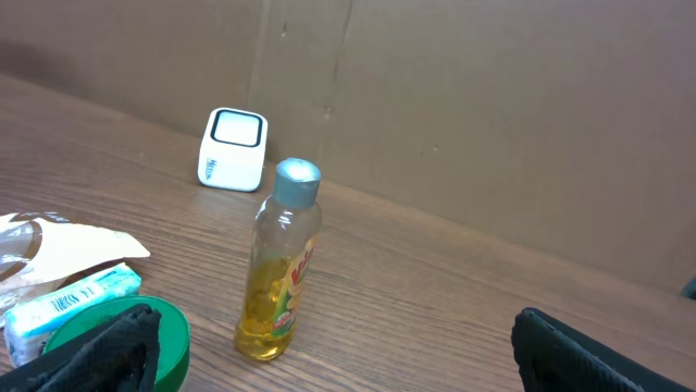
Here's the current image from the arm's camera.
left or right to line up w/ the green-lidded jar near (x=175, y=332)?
left
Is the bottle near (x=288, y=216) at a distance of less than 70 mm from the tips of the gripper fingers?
nope
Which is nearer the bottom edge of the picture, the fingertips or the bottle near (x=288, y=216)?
the fingertips
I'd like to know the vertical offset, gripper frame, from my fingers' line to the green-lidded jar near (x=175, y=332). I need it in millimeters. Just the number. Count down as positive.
79
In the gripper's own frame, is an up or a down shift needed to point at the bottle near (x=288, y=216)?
down
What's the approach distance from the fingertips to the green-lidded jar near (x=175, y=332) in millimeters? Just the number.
72
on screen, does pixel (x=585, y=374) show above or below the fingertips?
below
